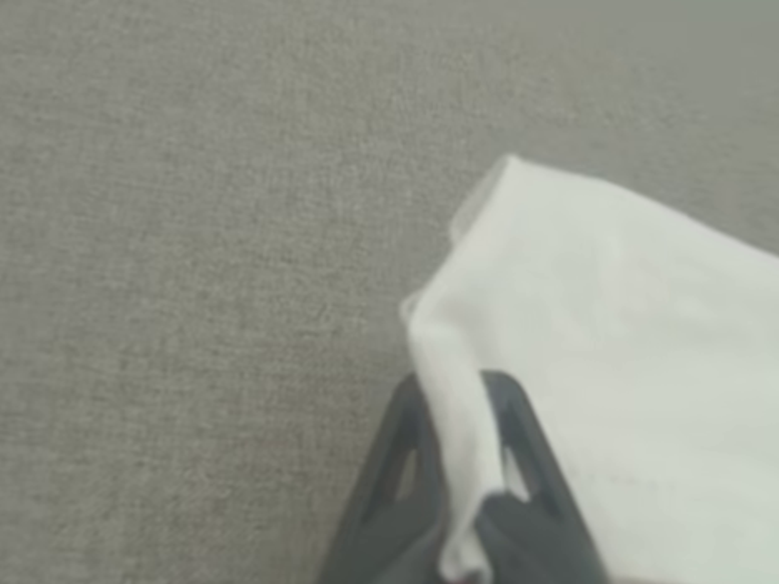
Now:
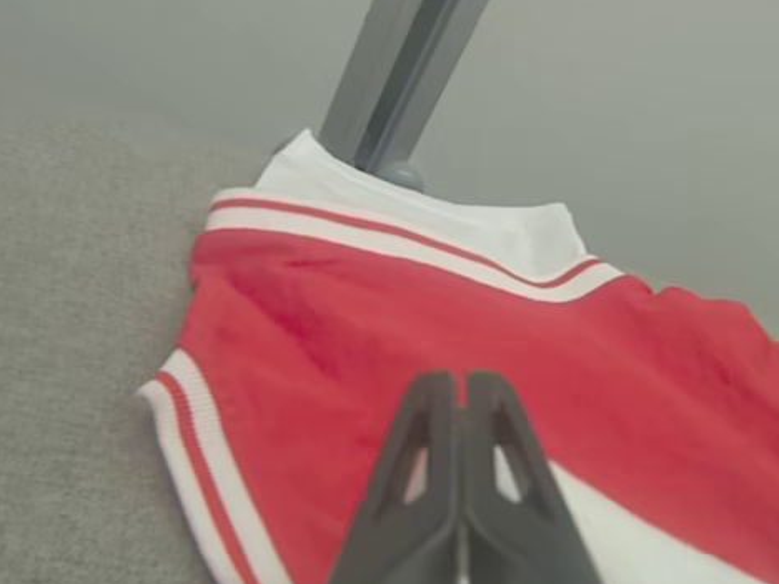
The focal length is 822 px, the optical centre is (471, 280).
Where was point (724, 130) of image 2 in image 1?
out of view
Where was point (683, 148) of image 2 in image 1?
out of view
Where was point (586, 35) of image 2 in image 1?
out of view
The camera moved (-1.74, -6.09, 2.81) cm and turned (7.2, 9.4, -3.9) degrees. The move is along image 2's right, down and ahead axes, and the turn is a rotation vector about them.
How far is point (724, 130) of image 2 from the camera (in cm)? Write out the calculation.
Same point in image 1: out of view, so can't triangulate
Depth: about 64.4 cm
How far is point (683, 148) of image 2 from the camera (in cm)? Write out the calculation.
Same point in image 1: out of view, so can't triangulate
Depth: about 65.1 cm
